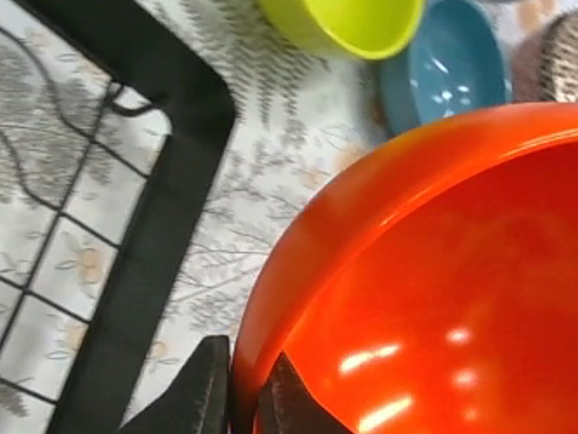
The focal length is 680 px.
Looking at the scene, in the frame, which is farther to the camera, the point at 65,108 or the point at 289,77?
the point at 289,77

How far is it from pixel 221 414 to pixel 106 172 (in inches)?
9.04

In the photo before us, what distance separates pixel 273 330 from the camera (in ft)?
0.356

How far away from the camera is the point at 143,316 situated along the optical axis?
10.43 inches

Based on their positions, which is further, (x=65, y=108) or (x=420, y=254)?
(x=65, y=108)

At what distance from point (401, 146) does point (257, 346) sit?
4.1cm

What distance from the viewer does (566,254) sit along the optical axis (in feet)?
0.552

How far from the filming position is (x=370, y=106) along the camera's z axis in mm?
458

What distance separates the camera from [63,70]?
12.10 inches

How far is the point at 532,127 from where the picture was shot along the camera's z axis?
10.8cm

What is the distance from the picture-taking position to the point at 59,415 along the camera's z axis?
0.279 meters

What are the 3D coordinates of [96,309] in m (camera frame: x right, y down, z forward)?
(-0.087, 0.042, 0.300)

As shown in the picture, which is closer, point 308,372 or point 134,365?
point 308,372

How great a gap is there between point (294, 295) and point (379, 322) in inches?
2.79

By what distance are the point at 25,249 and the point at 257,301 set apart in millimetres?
201

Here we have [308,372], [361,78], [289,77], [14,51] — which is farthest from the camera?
[361,78]

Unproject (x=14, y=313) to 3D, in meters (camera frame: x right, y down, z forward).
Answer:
(-0.117, 0.041, 0.281)

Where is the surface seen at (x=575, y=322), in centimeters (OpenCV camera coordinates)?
(7.2, 2.7, 17.3)

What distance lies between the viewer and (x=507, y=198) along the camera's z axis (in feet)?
0.527

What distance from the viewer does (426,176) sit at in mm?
104

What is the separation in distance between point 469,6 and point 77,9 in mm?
289

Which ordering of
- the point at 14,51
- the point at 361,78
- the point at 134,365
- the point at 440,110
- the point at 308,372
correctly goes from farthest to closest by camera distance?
the point at 440,110 → the point at 361,78 → the point at 14,51 → the point at 134,365 → the point at 308,372

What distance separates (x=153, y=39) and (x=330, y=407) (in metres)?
0.168
